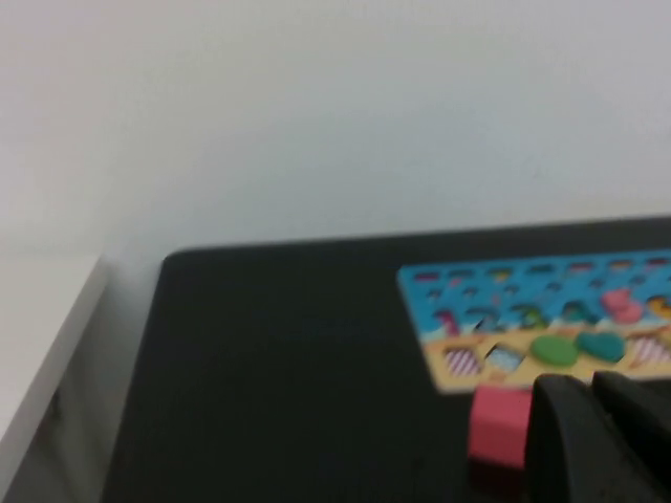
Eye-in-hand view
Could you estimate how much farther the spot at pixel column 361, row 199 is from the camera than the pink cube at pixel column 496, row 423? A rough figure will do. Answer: 29 cm
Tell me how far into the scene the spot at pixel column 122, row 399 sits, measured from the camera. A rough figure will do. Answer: 79 cm
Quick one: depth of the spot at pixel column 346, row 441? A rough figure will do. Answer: 45 cm
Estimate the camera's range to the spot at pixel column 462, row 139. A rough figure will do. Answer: 69 cm
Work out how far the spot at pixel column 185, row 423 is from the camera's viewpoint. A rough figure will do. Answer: 47 cm
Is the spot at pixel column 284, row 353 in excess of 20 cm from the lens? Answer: yep
